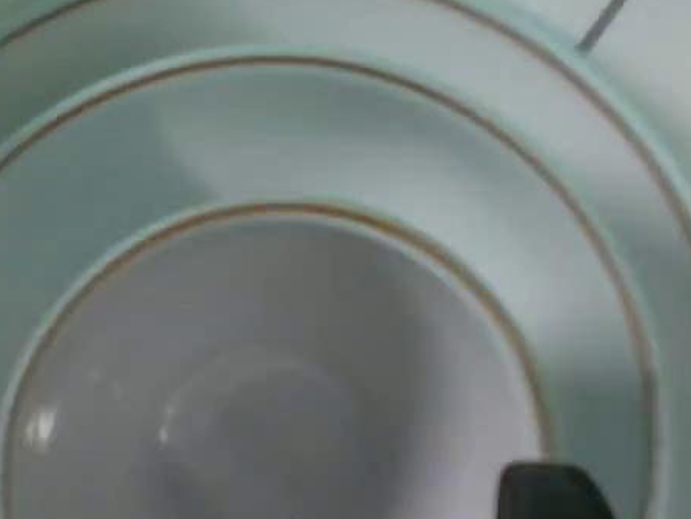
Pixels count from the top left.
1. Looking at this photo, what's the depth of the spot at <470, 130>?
It's roughly 22.0 cm from the lens.
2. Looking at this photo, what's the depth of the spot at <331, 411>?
It's roughly 25.9 cm from the lens.
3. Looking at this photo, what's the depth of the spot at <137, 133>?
It's roughly 22.6 cm from the lens.
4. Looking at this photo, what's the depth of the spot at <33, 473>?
It's roughly 24.3 cm from the lens.
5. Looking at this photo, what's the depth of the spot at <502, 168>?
It's roughly 22.1 cm from the lens.
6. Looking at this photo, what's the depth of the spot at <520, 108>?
It's roughly 25.6 cm from the lens.
